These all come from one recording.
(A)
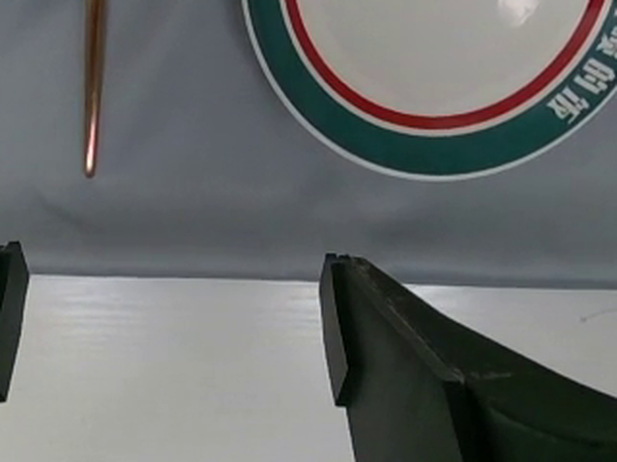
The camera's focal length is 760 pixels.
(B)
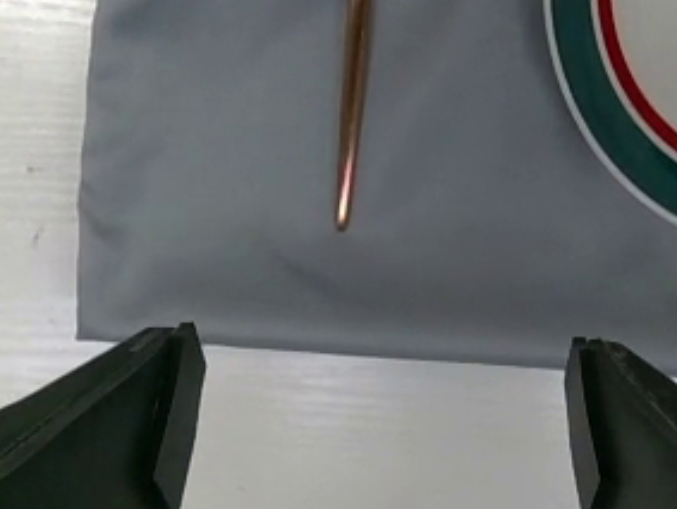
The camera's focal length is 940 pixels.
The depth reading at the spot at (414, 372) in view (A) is 9.8 cm.
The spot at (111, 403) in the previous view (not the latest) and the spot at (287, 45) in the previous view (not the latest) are 20.7 cm apart.
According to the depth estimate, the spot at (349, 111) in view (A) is 35.7 cm from the camera.
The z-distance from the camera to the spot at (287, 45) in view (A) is 33.7 cm.
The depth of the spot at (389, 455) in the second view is 39.0 cm.
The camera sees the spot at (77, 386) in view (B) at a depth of 12.0 cm.
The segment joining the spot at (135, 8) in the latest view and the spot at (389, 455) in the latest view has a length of 20.0 cm.
